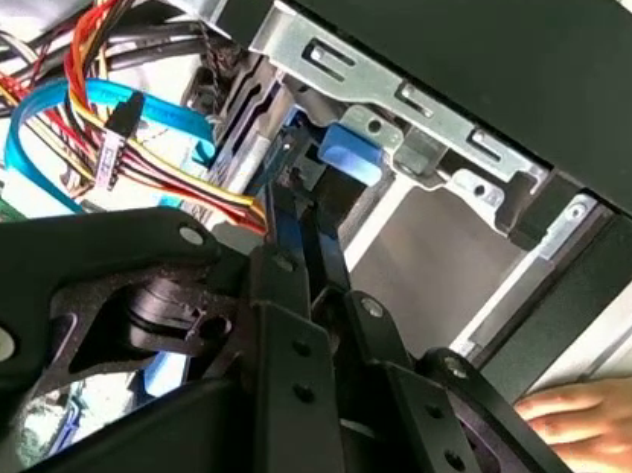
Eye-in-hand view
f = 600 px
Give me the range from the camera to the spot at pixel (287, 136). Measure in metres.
Approximately 0.166 metres.
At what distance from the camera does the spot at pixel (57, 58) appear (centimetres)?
It's about 22.2 centimetres away.
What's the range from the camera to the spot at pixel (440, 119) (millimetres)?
Depth: 148 millimetres.
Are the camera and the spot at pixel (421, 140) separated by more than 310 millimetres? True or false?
False.
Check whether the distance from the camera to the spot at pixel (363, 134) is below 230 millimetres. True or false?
True.
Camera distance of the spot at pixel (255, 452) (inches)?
Around 2.7 inches.
